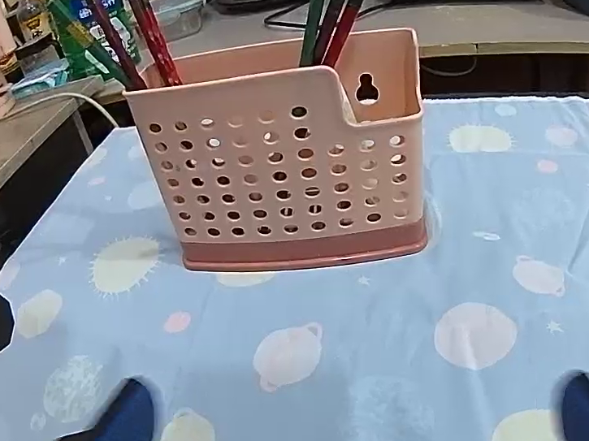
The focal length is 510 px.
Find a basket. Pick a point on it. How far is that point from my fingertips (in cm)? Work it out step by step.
Where the fingertips would meet: pixel (362, 381), depth ≈ 12.9 cm
Basket: pixel (280, 164), depth ≈ 30.6 cm
Forward = object depth − fingertip depth = 30.6 − 12.9 = 17.7 cm
Right of the fingertips ≈ -4.9 cm
Down from the fingertips ≈ -8.5 cm
Distance = √(forward² + right² + down²) = √(17.7² + (-4.9)² + (-8.5)²) = 20.2 cm
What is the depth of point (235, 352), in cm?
30.2
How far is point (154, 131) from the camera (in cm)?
29.7
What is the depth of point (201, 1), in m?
0.809
